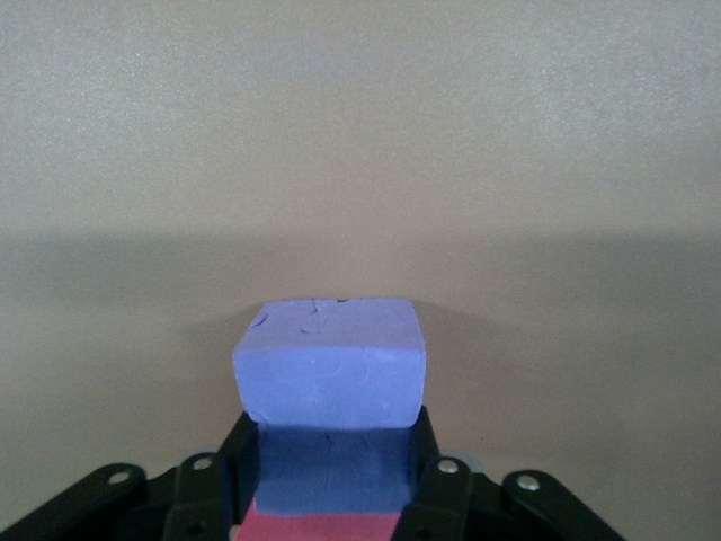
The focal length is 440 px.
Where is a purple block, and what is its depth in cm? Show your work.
Location: (334, 365)
Edges: (234, 364), (425, 364)
Apparent size = 425 - 234 = 191 px
Real size: about 5.7 cm
Depth = focal length * real size / apparent size = 440 * 5.7 / 191 = 13.1 cm
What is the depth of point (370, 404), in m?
0.134
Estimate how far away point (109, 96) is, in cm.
16.8
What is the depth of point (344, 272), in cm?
18.2
